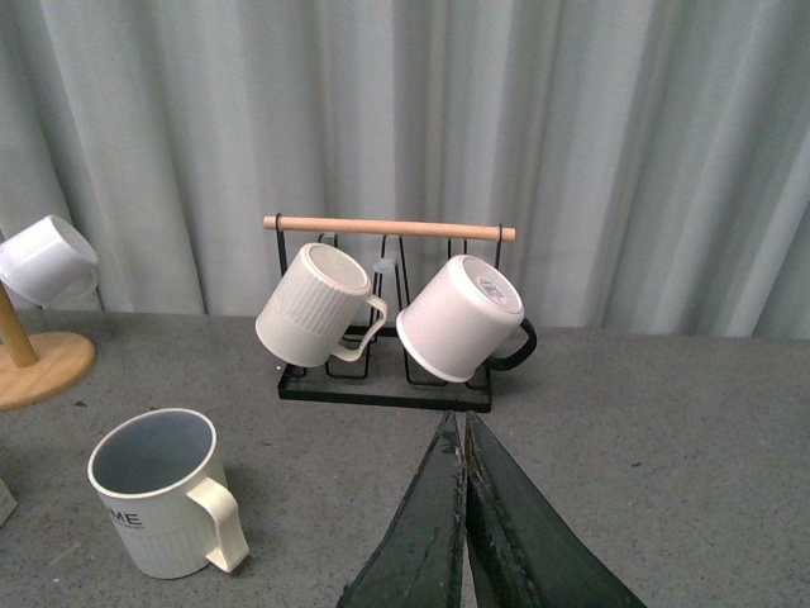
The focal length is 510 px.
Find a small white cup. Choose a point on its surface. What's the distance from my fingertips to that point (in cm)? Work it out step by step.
Where the fingertips would meet: at (445, 423), depth ≈ 10.0 cm
Small white cup: at (468, 309), depth ≈ 43.3 cm
Ahead = object depth − fingertip depth = 43.3 − 10.0 = 33.3 cm
Right of the fingertips ≈ 4.6 cm
Down from the fingertips ≈ -2.3 cm
Total distance = √(ahead² + right² + down²) = √(33.3² + 4.6² + (-2.3)²) = 33.7 cm
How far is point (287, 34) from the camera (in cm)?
51.8
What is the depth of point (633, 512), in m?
0.423
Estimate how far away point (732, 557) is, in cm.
38.7
